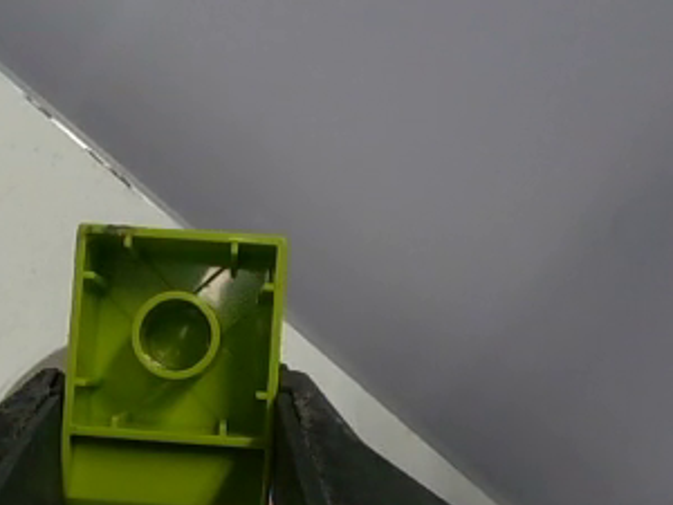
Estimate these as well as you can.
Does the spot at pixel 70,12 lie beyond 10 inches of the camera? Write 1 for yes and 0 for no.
1
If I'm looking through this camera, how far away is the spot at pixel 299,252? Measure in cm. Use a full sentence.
The camera sees the spot at pixel 299,252 at a depth of 49.4 centimeters.
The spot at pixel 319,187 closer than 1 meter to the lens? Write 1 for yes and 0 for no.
1
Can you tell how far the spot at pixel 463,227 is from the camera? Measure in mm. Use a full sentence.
In this image, the depth of the spot at pixel 463,227 is roughly 472 millimeters.
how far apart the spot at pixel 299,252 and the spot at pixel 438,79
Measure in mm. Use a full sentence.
Taking depth into account, the spot at pixel 299,252 and the spot at pixel 438,79 are 122 millimeters apart.
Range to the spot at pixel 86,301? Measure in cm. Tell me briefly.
The depth of the spot at pixel 86,301 is 12.9 centimeters.
